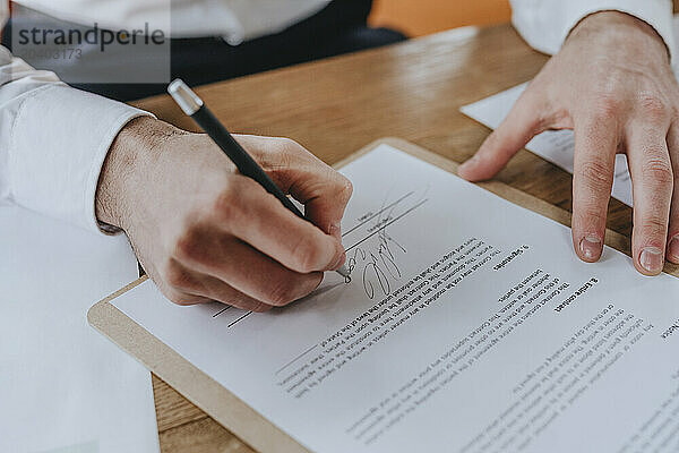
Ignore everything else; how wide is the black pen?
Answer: 0.8 cm.
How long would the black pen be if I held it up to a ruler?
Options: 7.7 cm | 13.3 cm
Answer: 13.3 cm
